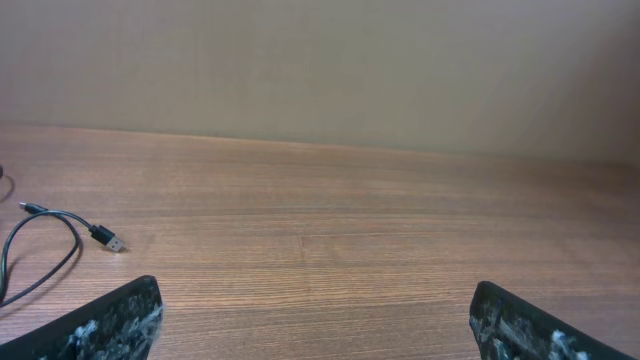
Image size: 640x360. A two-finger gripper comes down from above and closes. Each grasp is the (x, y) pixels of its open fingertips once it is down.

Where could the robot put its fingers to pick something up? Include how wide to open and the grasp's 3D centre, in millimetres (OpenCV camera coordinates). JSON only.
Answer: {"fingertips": [[91, 258], [121, 230]], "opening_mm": 45, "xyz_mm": [-217, 64, 326]}

